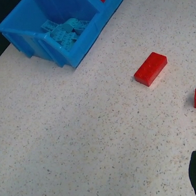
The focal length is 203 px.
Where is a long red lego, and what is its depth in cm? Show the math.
Location: (151, 68)
Opposite edges: (140, 82), (161, 55)
Size in pixels = √((161 − 140)² + (82 − 55)²) = 34 px
Physical size ≈ 6.6 cm
Depth = focal length × physical size / size in pixels = 203 × 6.6 / 34 = 39.4 cm
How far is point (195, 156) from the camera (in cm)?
8.8
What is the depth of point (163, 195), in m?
0.278
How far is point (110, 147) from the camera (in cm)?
34.7
